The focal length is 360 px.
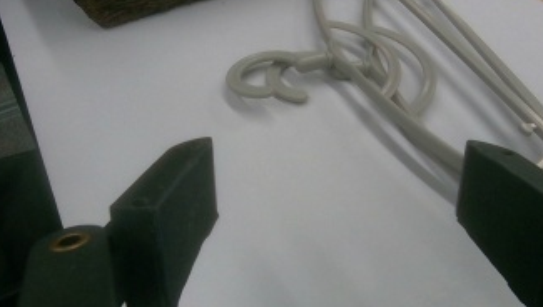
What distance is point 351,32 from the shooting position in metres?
0.316

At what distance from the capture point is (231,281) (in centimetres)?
19.2

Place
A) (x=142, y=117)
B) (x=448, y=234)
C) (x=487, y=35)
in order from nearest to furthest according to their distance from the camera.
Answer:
1. (x=448, y=234)
2. (x=142, y=117)
3. (x=487, y=35)

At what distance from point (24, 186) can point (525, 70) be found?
0.453 metres

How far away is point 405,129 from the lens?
24.8cm

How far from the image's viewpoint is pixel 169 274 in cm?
7.5

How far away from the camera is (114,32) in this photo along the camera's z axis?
0.344 meters

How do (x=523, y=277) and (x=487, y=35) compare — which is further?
(x=487, y=35)

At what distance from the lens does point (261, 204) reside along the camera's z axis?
0.221 meters

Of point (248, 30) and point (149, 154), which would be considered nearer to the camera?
point (149, 154)

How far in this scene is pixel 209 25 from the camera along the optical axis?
13.77 inches

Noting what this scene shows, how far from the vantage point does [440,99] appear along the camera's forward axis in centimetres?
27.6

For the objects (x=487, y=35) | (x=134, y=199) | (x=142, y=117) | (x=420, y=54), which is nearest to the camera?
(x=134, y=199)

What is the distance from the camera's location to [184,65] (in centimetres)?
30.9

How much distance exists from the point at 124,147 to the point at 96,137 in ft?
0.076

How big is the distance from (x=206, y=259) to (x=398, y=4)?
0.328 metres

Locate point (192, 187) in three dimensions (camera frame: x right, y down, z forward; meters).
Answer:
(-0.018, 0.008, 0.087)

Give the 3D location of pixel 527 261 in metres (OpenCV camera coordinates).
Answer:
(0.053, 0.023, 0.072)

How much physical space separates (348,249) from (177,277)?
13.8 cm

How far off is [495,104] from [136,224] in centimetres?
28.9

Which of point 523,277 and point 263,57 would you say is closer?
point 523,277

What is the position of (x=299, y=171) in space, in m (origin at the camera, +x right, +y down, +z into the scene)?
(0.019, 0.011, 0.235)

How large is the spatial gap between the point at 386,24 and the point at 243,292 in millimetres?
287
